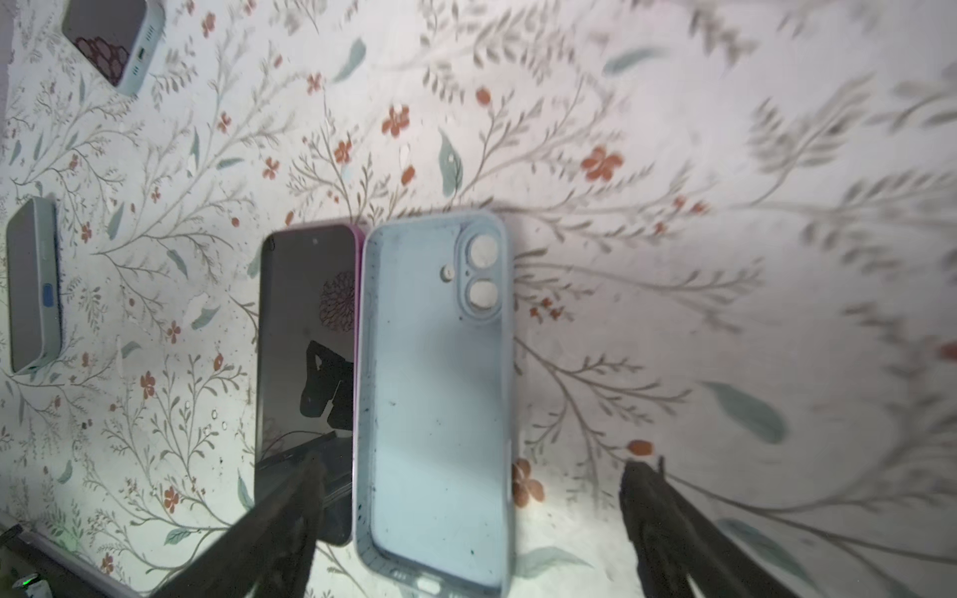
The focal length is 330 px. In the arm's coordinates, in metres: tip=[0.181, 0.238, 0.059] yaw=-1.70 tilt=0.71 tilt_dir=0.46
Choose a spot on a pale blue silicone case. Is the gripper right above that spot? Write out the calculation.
Pale blue silicone case: at (433, 412)
Spot straight below the gripper: (525, 437)
Error right in the picture: about -0.042 m
Error up in the picture: about 0.006 m
Picture right, in the arm's axes = (cos(yaw), sin(yaw)) = (cos(-1.70), sin(-1.70)) = (-0.129, -0.992)
Picture up, in the arm's axes = (-sin(yaw), cos(yaw)) = (0.992, -0.129)
Move = error right * picture right + error up * picture up = -0.042 * (-0.129, -0.992) + 0.006 * (0.992, -0.129) = (0.011, 0.041) m
New position = tip + move = (0.181, 0.238) + (0.011, 0.041) = (0.192, 0.279) m
Distance to move = sqrt(0.011^2 + 0.041^2) = 0.042 m
Lined up (within 0.02 m)? 0.042 >= 0.02, so no
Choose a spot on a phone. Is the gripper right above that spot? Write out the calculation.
Phone: at (310, 254)
Spot straight below the gripper: (525, 437)
Error right in the picture: about -0.113 m
Error up in the picture: about 0.077 m
Picture right, in the arm's axes = (cos(yaw), sin(yaw)) = (cos(-1.70), sin(-1.70)) = (-0.129, -0.992)
Picture up, in the arm's axes = (-sin(yaw), cos(yaw)) = (0.992, -0.129)
Move = error right * picture right + error up * picture up = -0.113 * (-0.129, -0.992) + 0.077 * (0.992, -0.129) = (0.091, 0.102) m
New position = tip + move = (0.181, 0.238) + (0.091, 0.102) = (0.272, 0.340) m
Distance to move = sqrt(0.091^2 + 0.102^2) = 0.137 m
Lined up (within 0.02 m)? 0.137 >= 0.02, so no
